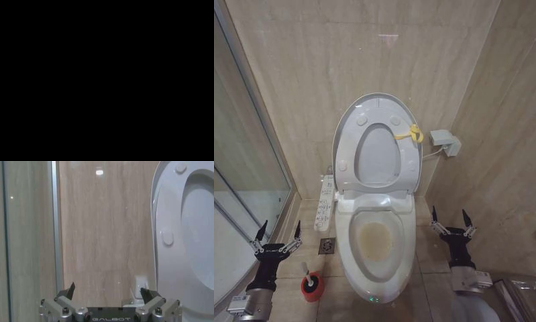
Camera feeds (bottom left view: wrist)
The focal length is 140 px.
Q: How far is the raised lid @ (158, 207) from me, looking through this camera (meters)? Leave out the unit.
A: 0.459
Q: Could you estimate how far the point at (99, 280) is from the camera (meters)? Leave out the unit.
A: 0.699
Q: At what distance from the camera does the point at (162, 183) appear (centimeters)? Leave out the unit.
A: 49.4
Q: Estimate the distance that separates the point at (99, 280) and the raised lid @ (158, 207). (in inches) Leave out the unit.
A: 15.4
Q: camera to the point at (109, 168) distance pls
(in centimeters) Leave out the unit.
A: 75.0
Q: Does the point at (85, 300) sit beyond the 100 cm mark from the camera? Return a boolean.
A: False
